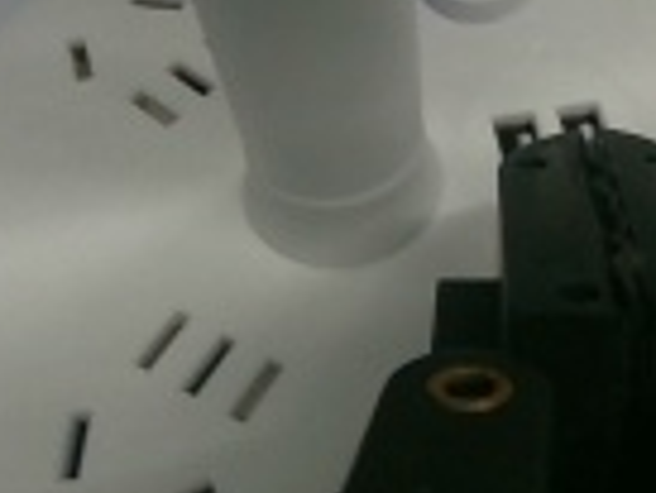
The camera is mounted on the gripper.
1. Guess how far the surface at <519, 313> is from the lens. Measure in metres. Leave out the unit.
0.075
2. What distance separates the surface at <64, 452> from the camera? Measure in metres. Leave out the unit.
0.116
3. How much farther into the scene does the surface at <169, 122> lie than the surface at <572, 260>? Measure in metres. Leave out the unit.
0.058
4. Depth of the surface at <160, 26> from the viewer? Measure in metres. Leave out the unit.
0.148
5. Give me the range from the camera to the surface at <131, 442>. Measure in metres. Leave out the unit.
0.116
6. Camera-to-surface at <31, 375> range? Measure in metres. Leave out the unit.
0.122
